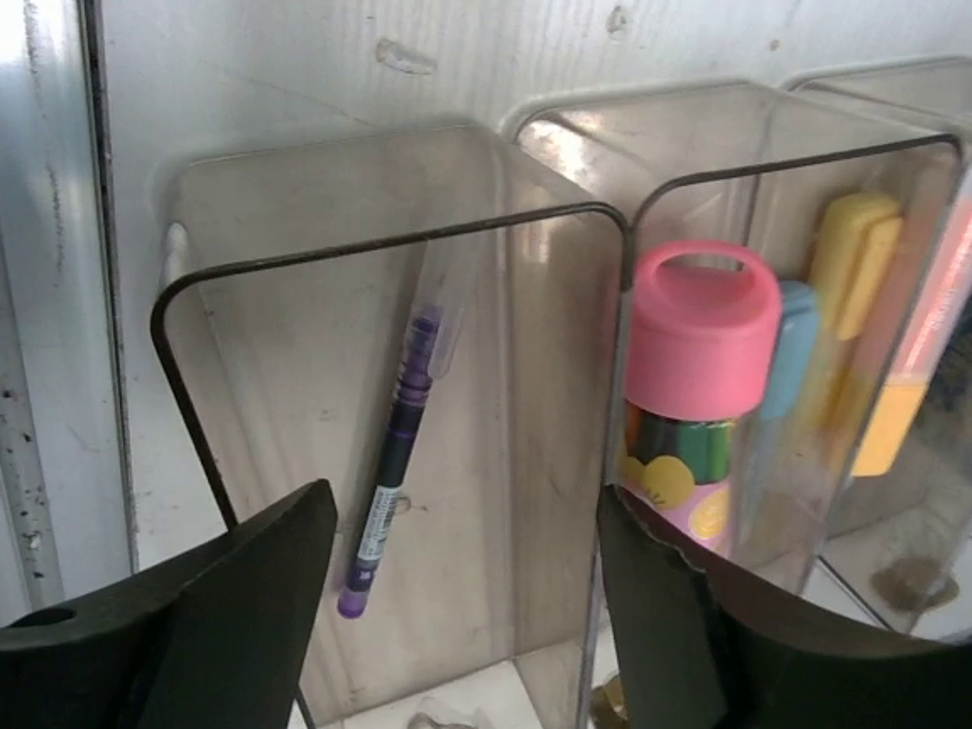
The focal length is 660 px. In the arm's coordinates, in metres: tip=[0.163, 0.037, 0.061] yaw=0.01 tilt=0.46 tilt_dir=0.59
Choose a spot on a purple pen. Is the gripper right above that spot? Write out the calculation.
Purple pen: pixel (396, 454)
Spot straight below the gripper: (410, 387)
Offset right in the picture ≈ -0.006 m
Offset up in the picture ≈ -0.021 m
Picture right, in the arm's axes = (cos(yaw), sin(yaw)) = (cos(0.01), sin(0.01)) = (1.000, 0.010)
Picture up, in the arm's axes = (-sin(yaw), cos(yaw)) = (-0.010, 1.000)
Move = offset right × picture right + offset up × picture up = -0.006 × (1.000, 0.010) + (-0.021) × (-0.010, 1.000) = (-0.006, -0.021) m
Target = tip + move = (0.163, 0.037) + (-0.006, -0.021) = (0.157, 0.016) m
Length of the move = √((-0.006)² + (-0.021)²) = 0.022 m
Lined up (within 0.02 m)? 0.022 ≥ 0.02, so no
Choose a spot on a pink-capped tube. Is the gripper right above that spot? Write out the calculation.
Pink-capped tube: pixel (705, 359)
Spot straight below the gripper: (410, 387)
Offset right in the picture ≈ 0.065 m
Offset up in the picture ≈ 0.015 m
Picture right, in the arm's axes = (cos(yaw), sin(yaw)) = (cos(0.01), sin(0.01)) = (1.000, 0.010)
Picture up, in the arm's axes = (-sin(yaw), cos(yaw)) = (-0.010, 1.000)
Move = offset right × picture right + offset up × picture up = 0.065 × (1.000, 0.010) + 0.015 × (-0.010, 1.000) = (0.065, 0.016) m
Target = tip + move = (0.163, 0.037) + (0.065, 0.016) = (0.228, 0.053) m
Length of the move = √(0.065² + 0.016²) = 0.067 m
Lined up (within 0.02 m)? 0.067 ≥ 0.02, so no
